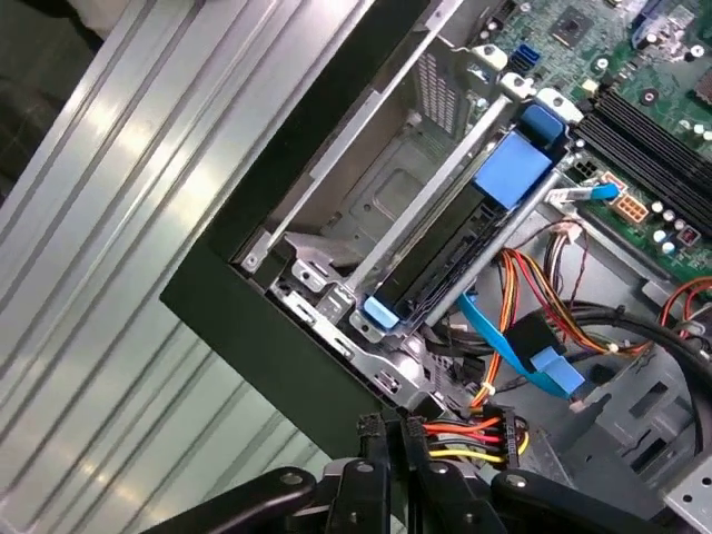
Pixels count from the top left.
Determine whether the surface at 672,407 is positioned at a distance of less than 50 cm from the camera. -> yes
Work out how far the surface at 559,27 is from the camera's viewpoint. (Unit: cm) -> 30.3 cm
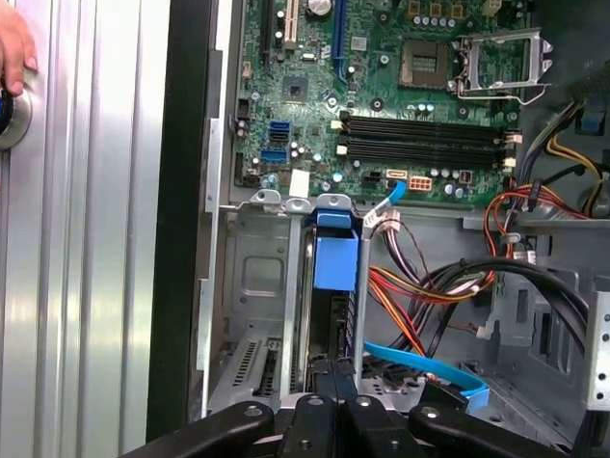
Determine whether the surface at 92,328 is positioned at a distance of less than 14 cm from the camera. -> no
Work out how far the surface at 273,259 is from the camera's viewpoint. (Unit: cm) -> 34.6 cm
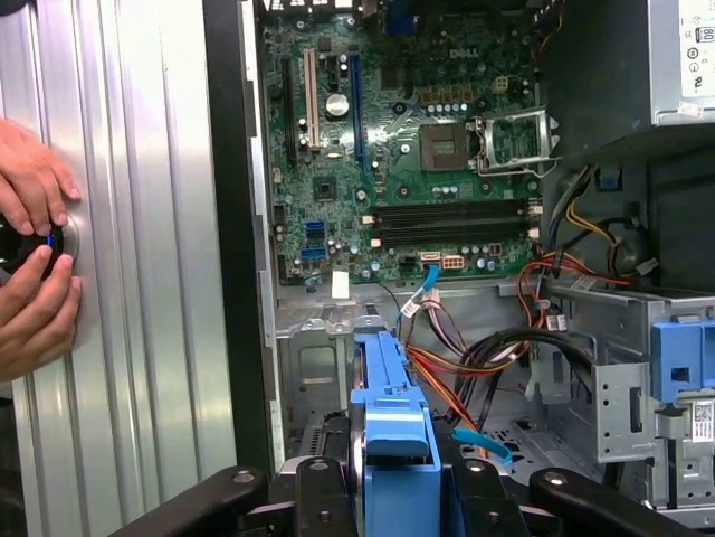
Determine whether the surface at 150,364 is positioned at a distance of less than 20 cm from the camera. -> no
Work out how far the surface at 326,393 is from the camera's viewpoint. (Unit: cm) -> 42.5 cm
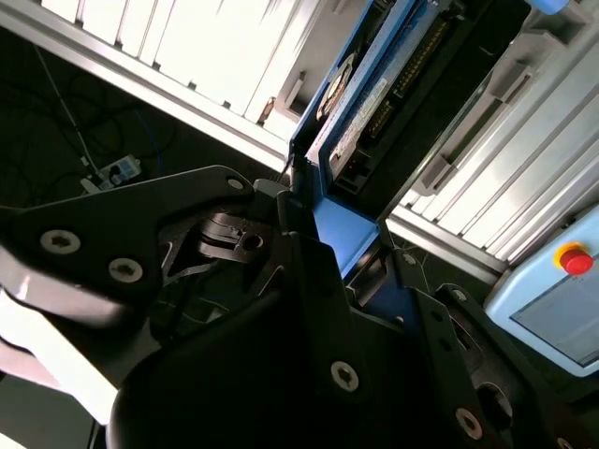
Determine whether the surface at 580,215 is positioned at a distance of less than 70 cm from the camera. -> yes
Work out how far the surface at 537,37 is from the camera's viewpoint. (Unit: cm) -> 31.8 cm
